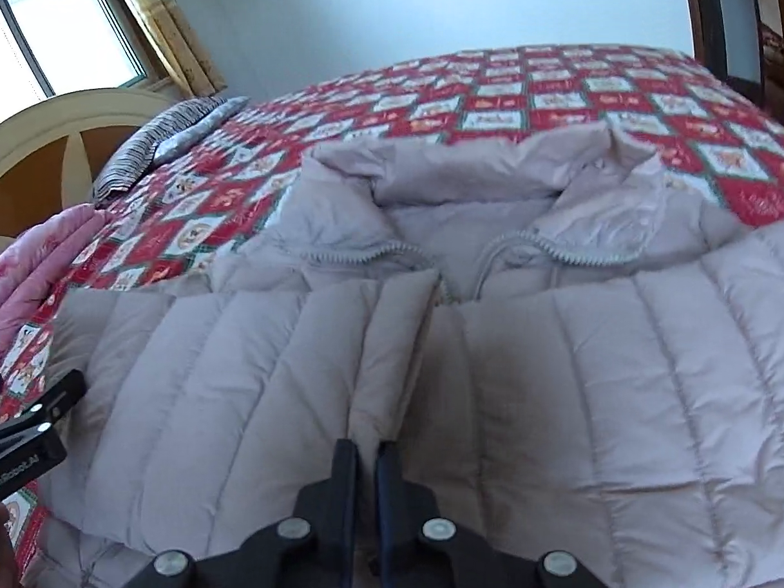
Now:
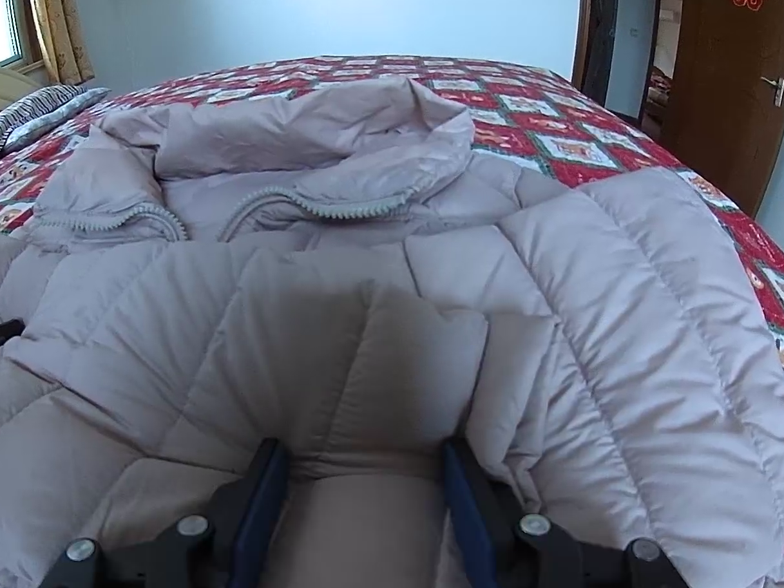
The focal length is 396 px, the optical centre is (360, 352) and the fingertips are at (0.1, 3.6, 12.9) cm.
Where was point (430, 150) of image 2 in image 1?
[640, 199]
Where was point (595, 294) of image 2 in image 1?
[772, 328]
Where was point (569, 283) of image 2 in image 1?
[755, 317]
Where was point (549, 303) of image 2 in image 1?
[742, 330]
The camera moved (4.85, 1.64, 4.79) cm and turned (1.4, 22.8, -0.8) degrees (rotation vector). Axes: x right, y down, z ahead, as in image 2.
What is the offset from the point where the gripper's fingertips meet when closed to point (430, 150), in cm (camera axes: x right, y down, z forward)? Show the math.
Same point in image 1: (640, 199)
Lens distortion: too large to triangulate
Depth by eye ≈ 17.8 cm
Right of the camera ≈ 3.5 cm
Down from the camera ≈ -10.1 cm
Offset = (right, down, depth) - fingertips = (3.5, -10.1, 17.8) - (0.1, 3.6, 12.9) = (3.4, -13.7, 4.9) cm
Would the fingertips close on that exact spot? no
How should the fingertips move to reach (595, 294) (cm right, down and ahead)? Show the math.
Same point in image 1: (772, 328)
Lens distortion: too large to triangulate
Depth by eye ≈ 11.1 cm
Right of the camera ≈ 7.6 cm
Down from the camera ≈ -1.9 cm
Offset = (right, down, depth) - fingertips = (7.6, -1.9, 11.1) - (0.1, 3.6, 12.9) = (7.5, -5.5, -1.8) cm
Would the fingertips close on that exact spot? no
